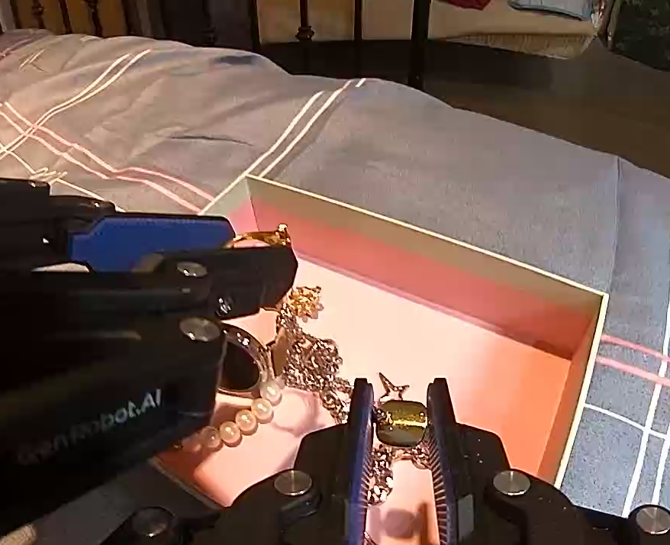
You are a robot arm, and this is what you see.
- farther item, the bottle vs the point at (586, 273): Can't see any bottle.
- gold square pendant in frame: Yes.
